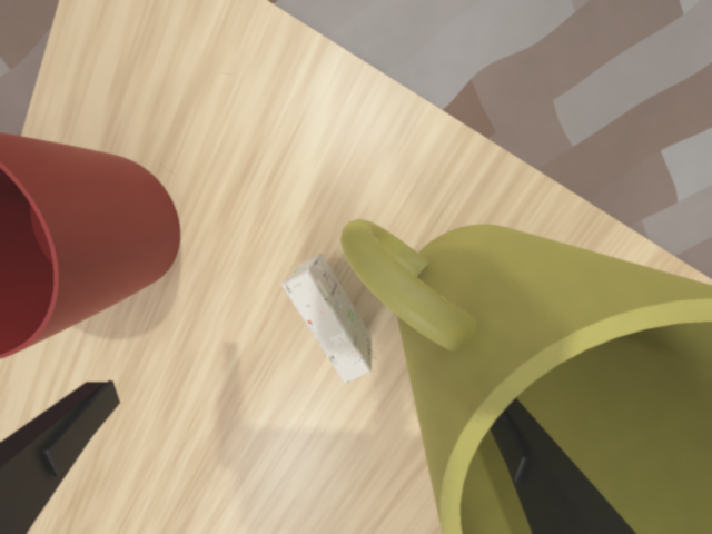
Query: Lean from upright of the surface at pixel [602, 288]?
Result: 0°
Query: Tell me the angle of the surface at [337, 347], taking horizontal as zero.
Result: 0°
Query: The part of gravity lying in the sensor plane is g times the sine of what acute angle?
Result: 14°
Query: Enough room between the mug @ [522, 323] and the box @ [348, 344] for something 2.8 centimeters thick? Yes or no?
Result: no
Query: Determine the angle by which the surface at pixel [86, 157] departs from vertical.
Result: 3°
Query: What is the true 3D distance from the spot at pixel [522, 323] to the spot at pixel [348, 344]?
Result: 8.6 centimeters
